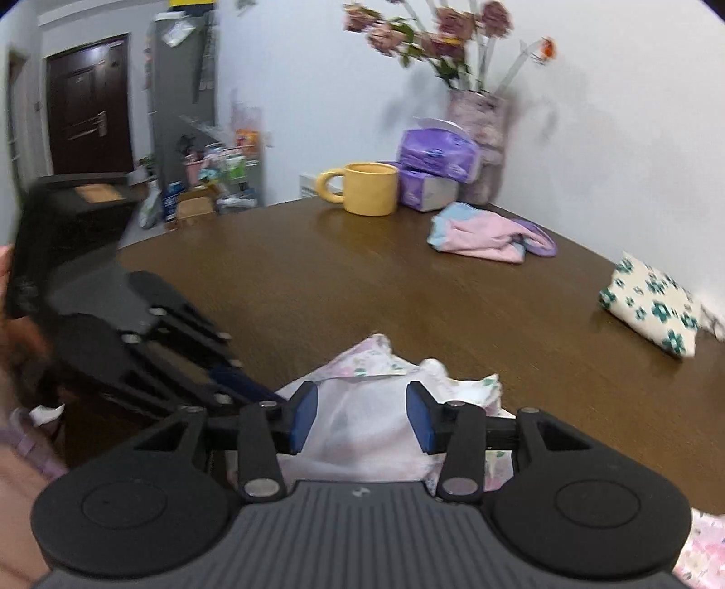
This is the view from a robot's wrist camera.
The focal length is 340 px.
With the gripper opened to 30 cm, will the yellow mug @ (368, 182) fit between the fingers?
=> Yes.
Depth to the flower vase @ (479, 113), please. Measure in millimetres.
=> 548 mm.
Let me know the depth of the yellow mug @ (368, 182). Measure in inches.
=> 21.0 in.
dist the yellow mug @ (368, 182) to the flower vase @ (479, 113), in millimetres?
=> 274 mm.
